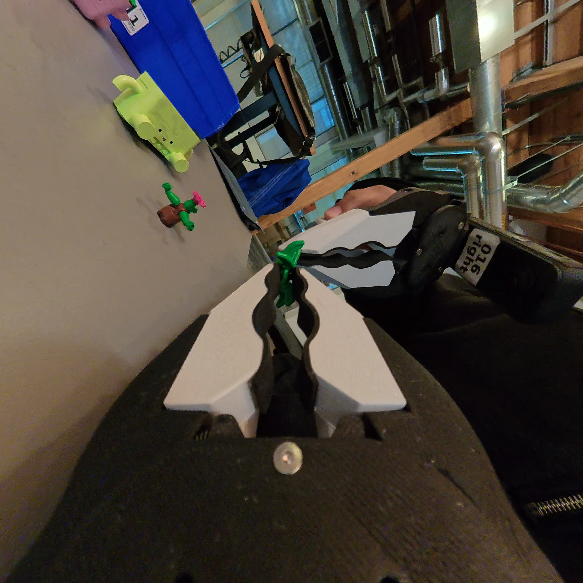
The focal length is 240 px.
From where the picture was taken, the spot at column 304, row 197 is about 2.779 metres away.
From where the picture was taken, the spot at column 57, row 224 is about 0.115 metres away.
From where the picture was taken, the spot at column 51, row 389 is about 0.084 metres away.
